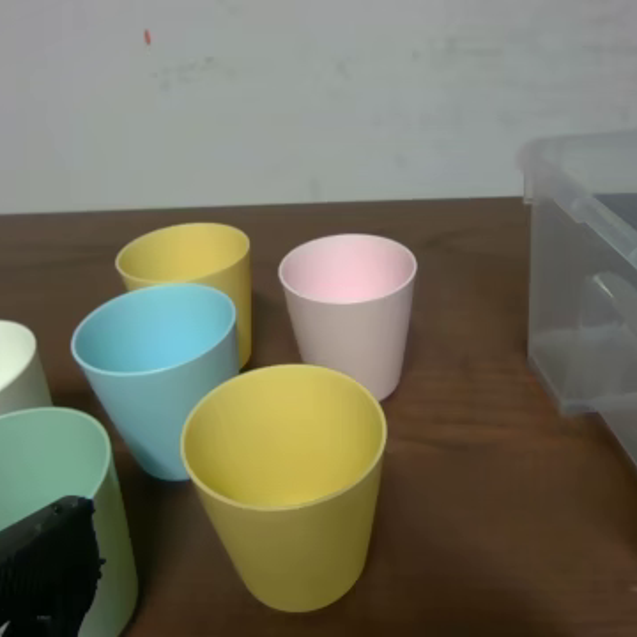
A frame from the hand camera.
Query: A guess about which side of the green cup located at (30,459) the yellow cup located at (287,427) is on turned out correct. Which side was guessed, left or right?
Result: right
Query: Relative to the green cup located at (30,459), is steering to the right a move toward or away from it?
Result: away from
